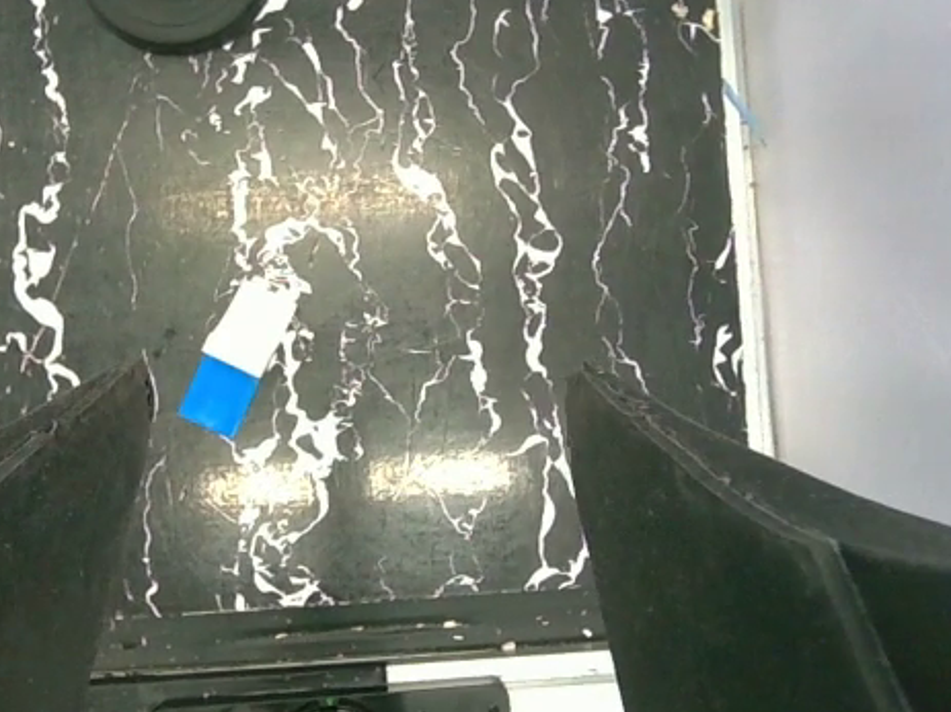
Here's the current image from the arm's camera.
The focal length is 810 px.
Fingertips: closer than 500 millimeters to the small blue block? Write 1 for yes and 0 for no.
1
